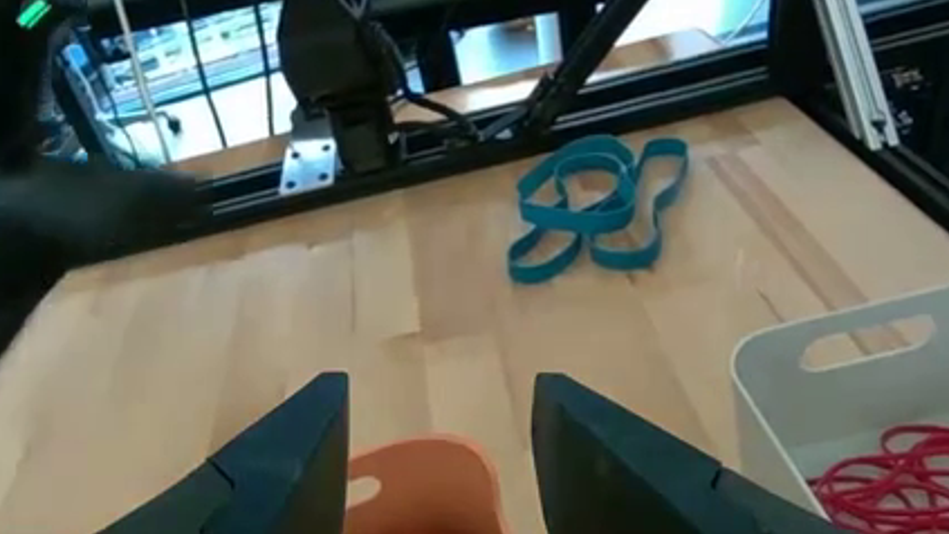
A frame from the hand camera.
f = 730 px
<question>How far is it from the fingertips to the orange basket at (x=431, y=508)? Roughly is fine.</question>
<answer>approx. 0.23 m</answer>
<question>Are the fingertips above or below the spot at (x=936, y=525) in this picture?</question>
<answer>above</answer>
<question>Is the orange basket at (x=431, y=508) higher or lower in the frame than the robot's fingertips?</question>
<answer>lower</answer>
